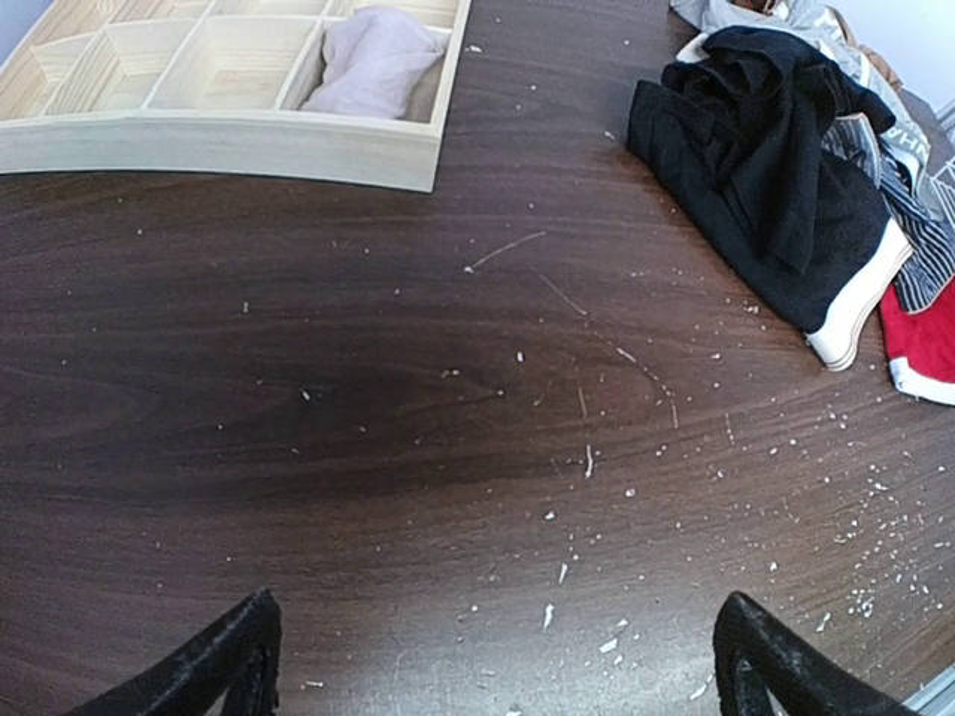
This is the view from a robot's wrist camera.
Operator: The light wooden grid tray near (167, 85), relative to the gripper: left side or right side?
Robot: Left.
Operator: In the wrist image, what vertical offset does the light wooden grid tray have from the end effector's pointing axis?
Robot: 14.6 centimetres up.
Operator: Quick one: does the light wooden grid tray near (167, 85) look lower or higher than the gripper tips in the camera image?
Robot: Higher.
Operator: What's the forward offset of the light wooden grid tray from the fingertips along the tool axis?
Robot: Approximately 20.0 centimetres.
